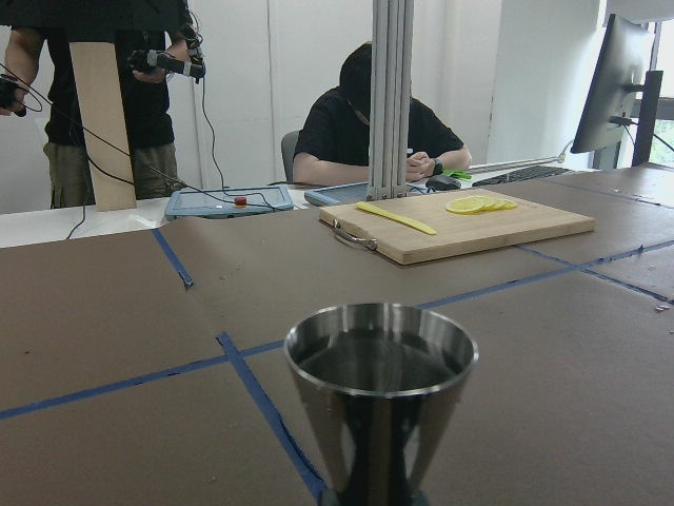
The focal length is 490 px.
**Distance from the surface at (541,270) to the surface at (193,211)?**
79.9cm

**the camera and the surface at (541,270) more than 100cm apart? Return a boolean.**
false

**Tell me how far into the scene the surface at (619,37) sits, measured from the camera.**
114.6cm

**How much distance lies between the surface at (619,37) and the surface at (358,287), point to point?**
105.6cm

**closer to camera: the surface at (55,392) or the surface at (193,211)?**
the surface at (55,392)

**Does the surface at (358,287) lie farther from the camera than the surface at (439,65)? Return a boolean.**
false

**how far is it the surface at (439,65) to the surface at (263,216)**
233.7cm

